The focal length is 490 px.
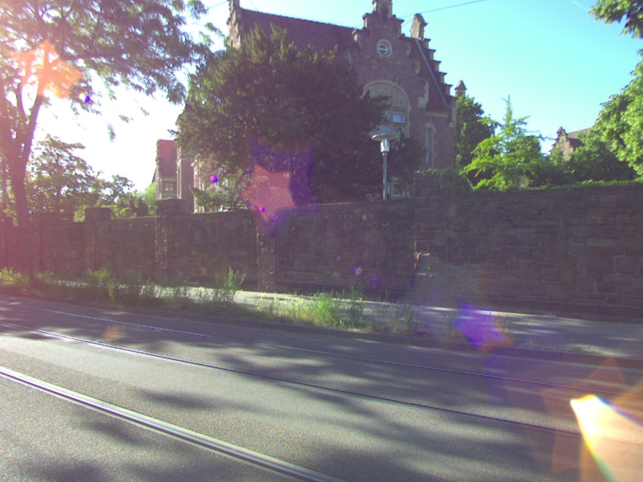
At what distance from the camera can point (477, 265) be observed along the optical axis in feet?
32.7

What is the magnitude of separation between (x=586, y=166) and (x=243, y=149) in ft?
214

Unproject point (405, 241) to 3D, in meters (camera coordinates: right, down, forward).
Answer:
(1.85, 0.02, 10.91)

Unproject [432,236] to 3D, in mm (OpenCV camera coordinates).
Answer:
(2335, -91, 10473)

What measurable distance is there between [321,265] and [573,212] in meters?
5.76

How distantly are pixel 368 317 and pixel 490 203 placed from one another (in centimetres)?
330

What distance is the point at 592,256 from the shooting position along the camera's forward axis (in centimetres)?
875

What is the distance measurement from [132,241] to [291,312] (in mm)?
10367

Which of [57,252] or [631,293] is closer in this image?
[631,293]

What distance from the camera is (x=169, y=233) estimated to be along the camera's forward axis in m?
16.1

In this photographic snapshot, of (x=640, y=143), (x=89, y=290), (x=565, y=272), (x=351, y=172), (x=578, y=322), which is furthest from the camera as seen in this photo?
(x=351, y=172)

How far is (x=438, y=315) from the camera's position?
30.7 ft

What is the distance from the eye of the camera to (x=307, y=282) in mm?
12623

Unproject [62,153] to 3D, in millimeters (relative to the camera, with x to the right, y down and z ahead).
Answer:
(-23900, -7884, 44746)

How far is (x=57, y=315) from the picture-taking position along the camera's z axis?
11.0m

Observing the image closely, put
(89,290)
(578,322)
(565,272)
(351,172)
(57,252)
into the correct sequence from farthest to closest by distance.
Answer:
(57,252) → (351,172) → (89,290) → (565,272) → (578,322)

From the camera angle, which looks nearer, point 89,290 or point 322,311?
point 322,311

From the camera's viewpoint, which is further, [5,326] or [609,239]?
[5,326]

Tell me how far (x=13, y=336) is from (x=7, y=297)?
7964 mm

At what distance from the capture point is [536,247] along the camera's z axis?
367 inches

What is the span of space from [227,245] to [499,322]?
329 inches

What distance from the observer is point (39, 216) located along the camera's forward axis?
21820mm

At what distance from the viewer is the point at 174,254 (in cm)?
1592
